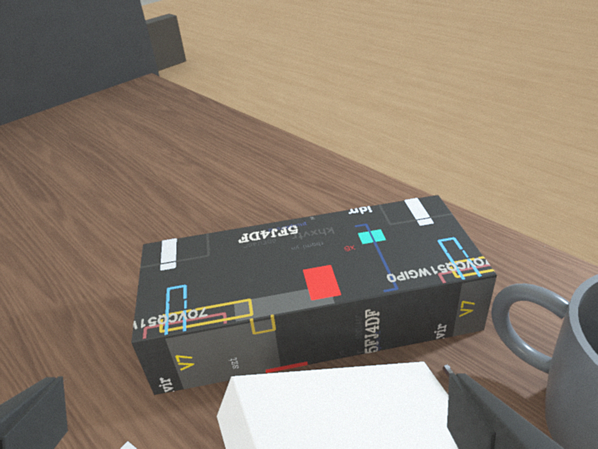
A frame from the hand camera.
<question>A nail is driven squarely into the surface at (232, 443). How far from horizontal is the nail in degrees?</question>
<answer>24 deg</answer>
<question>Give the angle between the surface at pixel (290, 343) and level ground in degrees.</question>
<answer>90 deg</answer>
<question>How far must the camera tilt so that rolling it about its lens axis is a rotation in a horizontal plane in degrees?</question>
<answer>53 deg</answer>
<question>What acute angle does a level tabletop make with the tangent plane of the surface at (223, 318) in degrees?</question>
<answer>0 deg</answer>
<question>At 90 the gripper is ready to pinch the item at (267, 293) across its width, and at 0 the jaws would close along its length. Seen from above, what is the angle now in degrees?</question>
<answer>9 deg</answer>
